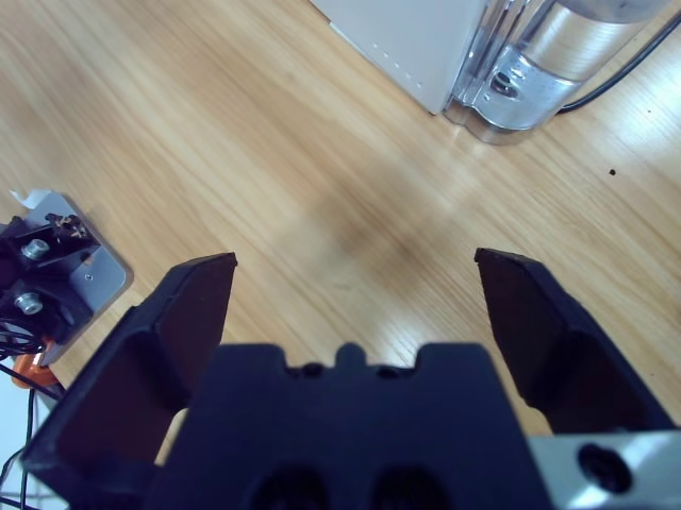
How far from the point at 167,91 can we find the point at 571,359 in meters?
0.34

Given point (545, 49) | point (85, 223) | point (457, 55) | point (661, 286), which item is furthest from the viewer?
point (85, 223)

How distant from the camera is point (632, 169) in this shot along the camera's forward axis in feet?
0.81

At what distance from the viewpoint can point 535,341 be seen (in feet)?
0.27

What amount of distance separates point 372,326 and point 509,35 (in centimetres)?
20.1

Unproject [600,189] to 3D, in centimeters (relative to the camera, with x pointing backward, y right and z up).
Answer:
(-24.6, 19.8, 6.4)

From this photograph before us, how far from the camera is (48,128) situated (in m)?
0.28

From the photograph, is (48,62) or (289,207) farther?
(48,62)

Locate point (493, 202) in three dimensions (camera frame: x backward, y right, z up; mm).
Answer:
(-251, 114, 54)

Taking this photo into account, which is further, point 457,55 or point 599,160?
point 599,160

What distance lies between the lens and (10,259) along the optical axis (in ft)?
0.73

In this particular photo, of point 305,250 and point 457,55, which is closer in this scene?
point 457,55

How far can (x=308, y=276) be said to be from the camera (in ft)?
0.83

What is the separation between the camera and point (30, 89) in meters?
0.28

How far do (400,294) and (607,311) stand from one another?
0.16 metres

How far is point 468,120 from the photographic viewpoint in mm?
246

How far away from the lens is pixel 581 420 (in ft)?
0.23

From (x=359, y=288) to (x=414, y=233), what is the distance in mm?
62

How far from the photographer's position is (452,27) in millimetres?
175

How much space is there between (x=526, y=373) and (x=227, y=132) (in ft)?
0.91

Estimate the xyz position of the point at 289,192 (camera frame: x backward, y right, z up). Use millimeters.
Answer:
(-260, -49, 64)

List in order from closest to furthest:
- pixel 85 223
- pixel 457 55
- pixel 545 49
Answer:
pixel 545 49, pixel 457 55, pixel 85 223

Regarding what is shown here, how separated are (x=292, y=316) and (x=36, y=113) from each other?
305 millimetres
